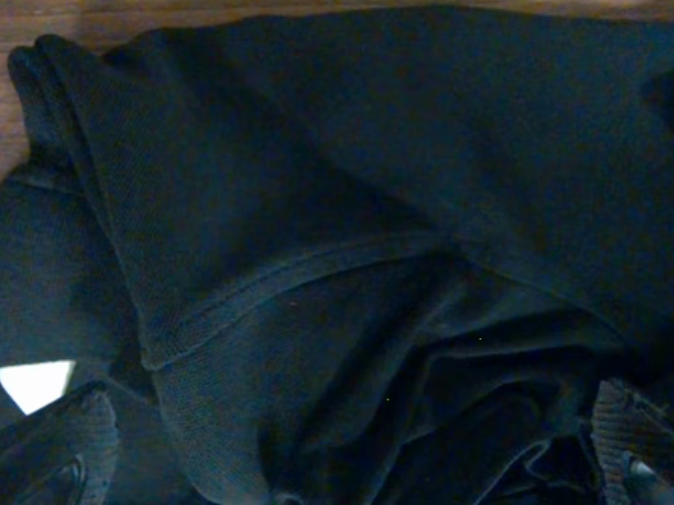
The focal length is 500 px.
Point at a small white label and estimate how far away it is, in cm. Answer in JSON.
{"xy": [38, 387], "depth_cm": 16.7}
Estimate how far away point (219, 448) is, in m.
0.120
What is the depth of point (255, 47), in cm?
14.1
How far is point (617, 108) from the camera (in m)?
0.153
